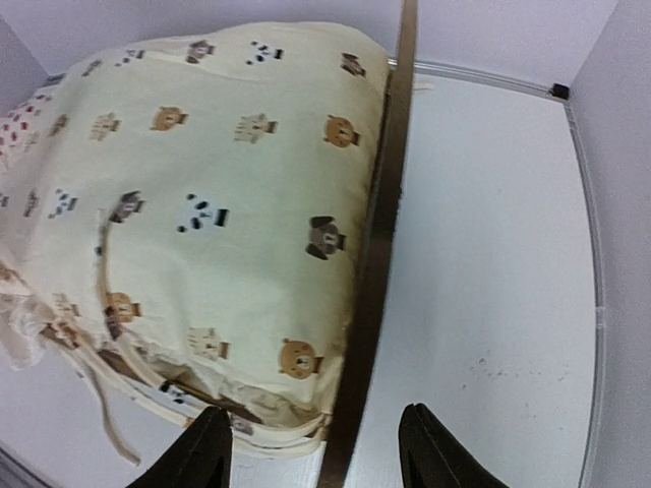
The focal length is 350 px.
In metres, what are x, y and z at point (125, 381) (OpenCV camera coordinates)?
(-0.166, 0.118, 0.254)

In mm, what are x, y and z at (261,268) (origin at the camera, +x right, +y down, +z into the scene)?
(-35, 15, 214)

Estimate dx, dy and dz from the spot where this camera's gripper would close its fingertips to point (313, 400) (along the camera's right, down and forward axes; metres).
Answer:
(-0.003, 0.052, 0.125)

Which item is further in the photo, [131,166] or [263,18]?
[263,18]

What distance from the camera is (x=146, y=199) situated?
228 millimetres

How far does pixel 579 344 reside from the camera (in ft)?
1.049

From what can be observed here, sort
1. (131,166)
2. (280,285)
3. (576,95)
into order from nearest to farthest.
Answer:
(280,285) → (131,166) → (576,95)

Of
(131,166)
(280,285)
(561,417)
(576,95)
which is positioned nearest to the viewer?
(280,285)

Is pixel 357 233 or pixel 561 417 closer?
pixel 357 233

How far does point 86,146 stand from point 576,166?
1.957ft

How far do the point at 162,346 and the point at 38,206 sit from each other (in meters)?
0.180

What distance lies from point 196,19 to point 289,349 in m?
0.571

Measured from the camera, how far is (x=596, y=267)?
0.357m

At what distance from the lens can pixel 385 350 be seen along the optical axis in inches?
13.50

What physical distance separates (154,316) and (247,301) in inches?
3.09

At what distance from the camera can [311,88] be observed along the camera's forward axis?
26.2 cm

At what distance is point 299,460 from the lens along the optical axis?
308 mm

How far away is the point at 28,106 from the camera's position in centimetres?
47.5

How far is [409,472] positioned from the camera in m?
0.085

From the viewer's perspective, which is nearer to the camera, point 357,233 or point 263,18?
point 357,233

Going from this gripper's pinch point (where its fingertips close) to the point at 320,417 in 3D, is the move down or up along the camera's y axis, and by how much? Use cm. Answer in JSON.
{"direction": "down", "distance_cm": 6.6}

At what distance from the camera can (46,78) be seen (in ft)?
2.079

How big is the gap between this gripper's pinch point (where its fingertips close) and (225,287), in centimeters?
13.6

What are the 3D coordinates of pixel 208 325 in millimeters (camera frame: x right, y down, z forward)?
(-74, 54, 222)

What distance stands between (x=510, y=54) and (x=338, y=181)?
17.58 inches

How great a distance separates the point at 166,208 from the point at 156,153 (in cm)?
5.8

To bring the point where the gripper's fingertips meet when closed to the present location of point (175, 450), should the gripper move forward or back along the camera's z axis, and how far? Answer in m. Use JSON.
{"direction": "back", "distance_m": 0.027}
